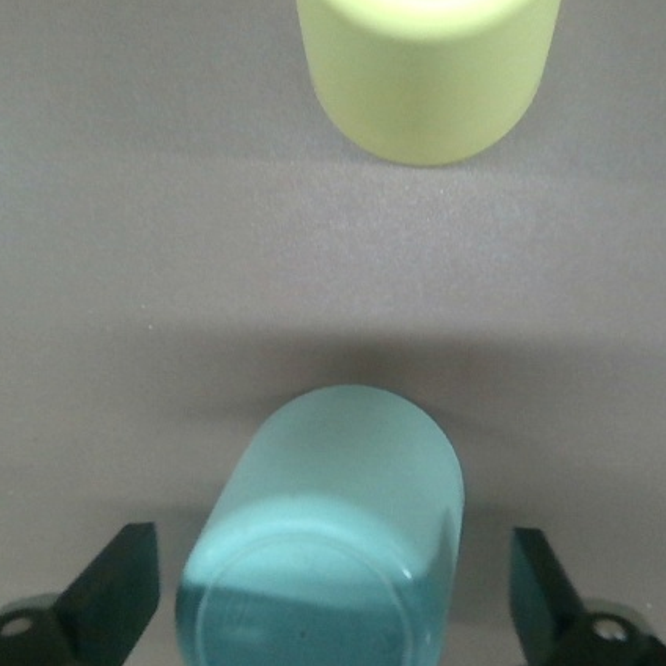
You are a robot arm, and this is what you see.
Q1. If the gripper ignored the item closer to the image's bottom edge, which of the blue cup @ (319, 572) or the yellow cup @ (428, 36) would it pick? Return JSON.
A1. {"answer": "the yellow cup"}

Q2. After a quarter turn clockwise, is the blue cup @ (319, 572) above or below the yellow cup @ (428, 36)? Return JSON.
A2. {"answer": "above"}

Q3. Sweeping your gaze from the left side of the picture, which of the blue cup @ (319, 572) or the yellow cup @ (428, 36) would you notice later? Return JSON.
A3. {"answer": "the yellow cup"}

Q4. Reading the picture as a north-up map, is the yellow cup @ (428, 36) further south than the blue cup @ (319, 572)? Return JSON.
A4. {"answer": "no"}

